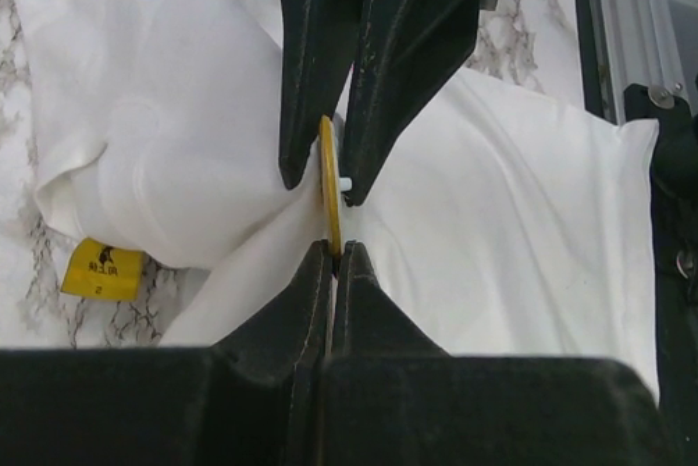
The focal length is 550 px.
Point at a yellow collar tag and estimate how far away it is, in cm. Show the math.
Location: (102, 273)
Edge pixels: (69, 264), (139, 281)
Size in the image = sqrt((139 - 69)^2 + (281 - 264)^2) = 72 px
Real size ≈ 3.7 cm
Distance = focal length * real size / size in the image = 550 * 3.7 / 72 = 28.3 cm
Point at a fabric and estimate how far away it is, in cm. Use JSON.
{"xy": [504, 221], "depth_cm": 42.5}
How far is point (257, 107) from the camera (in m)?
0.170
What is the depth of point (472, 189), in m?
0.431
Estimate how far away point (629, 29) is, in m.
0.591
